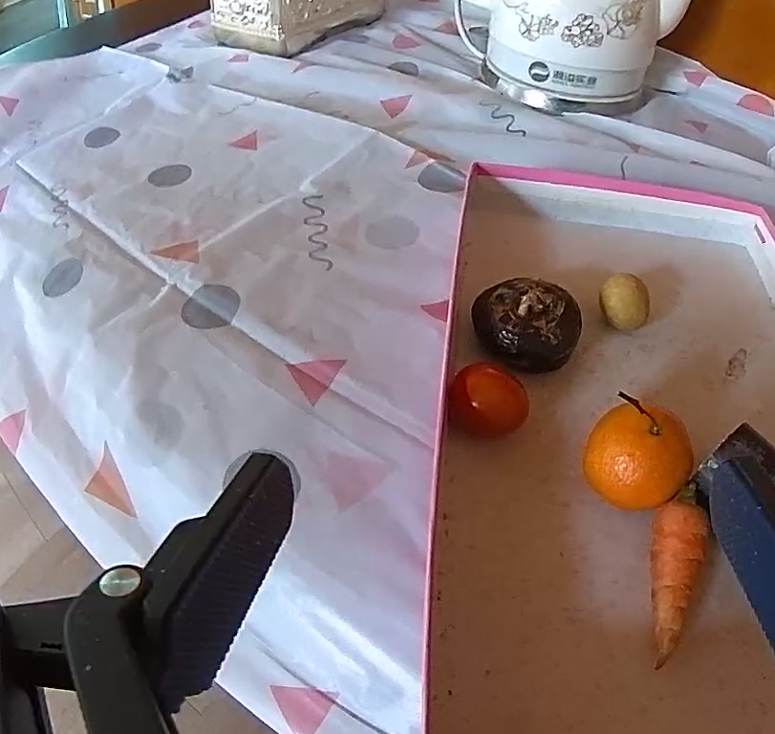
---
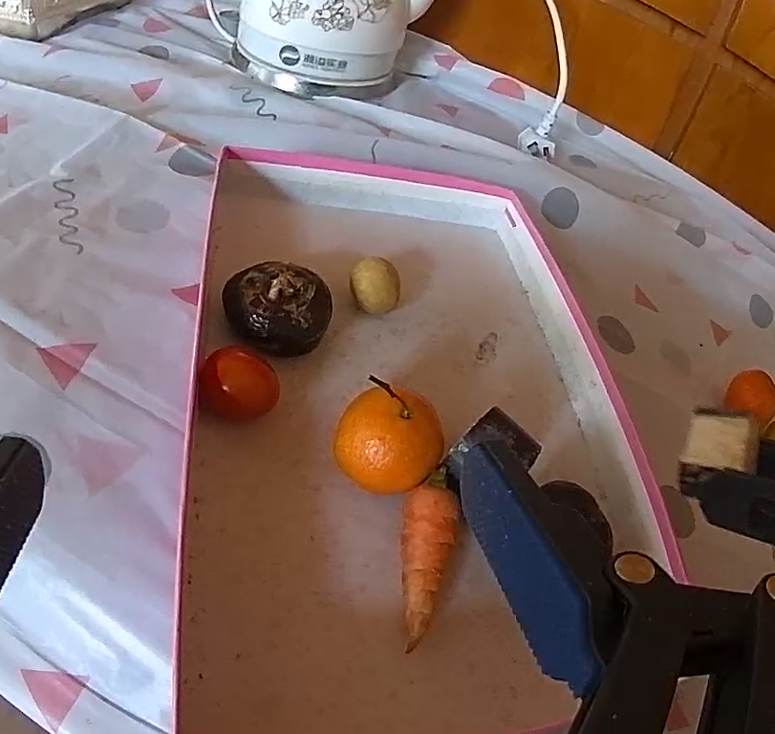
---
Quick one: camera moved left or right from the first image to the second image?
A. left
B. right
B
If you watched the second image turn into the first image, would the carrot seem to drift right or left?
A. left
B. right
B
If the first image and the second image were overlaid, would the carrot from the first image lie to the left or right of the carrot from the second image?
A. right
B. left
A
